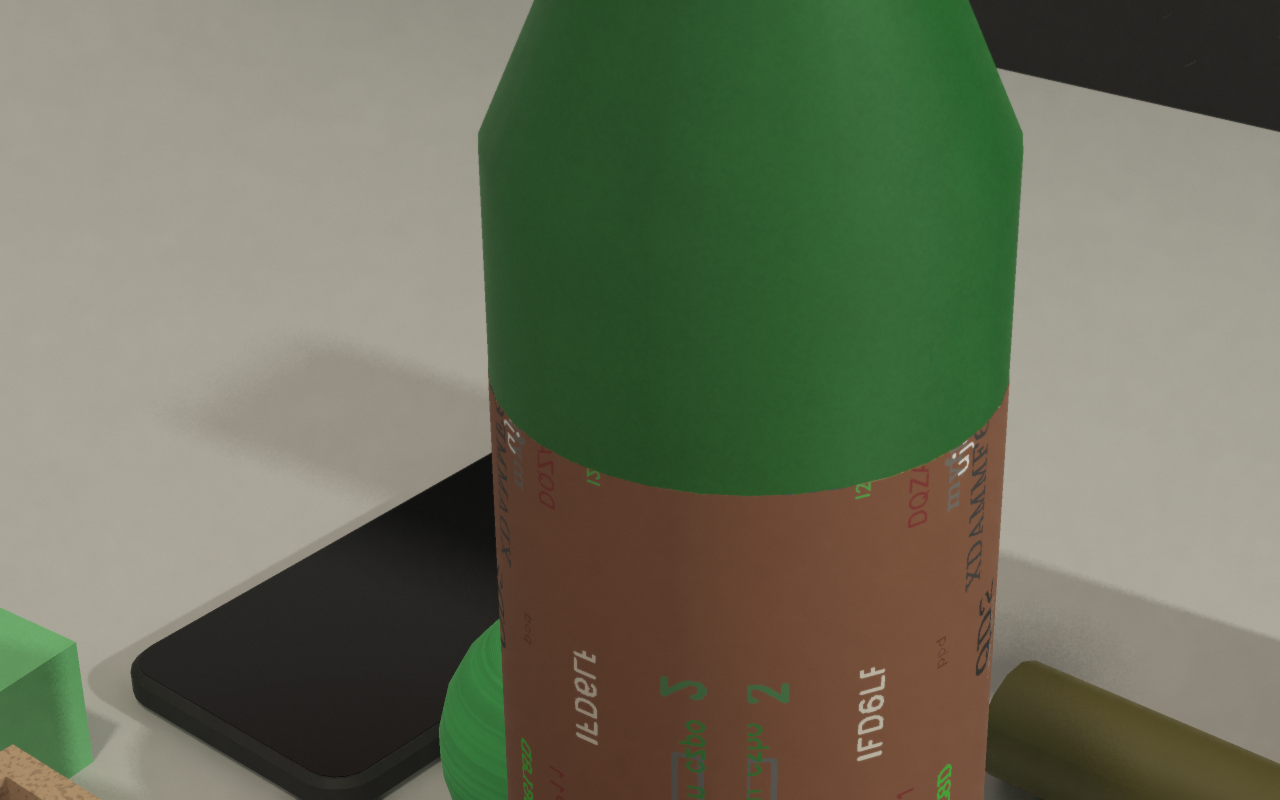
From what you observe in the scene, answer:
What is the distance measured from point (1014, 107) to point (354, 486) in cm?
29.2

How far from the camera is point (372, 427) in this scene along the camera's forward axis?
2.210 feet

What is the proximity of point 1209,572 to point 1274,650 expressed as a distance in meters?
0.03

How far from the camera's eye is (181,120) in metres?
0.84

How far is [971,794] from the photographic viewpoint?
0.41 m

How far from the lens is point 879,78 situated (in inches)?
13.45

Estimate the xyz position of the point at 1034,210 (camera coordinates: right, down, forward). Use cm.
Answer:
(11.5, -5.5, 77.8)

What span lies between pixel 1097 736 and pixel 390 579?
0.17m

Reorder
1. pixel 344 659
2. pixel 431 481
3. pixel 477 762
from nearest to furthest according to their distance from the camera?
pixel 477 762
pixel 344 659
pixel 431 481

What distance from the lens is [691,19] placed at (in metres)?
0.34

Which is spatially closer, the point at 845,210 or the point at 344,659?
the point at 845,210

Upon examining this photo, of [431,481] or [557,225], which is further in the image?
[431,481]

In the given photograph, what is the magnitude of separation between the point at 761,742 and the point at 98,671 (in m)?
0.25

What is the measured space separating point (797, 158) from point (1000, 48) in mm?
543

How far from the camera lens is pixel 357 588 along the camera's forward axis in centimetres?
59.5

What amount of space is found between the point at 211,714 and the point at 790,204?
258mm

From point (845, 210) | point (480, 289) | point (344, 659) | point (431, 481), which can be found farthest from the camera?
point (480, 289)

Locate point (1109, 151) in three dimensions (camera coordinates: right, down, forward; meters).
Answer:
(0.143, -0.076, 0.813)

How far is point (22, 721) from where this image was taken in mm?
534

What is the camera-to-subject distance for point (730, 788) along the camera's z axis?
0.38 meters

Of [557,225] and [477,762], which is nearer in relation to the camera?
[557,225]

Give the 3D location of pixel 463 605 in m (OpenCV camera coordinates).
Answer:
(-0.039, 0.045, 0.589)

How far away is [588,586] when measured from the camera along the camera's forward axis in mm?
375
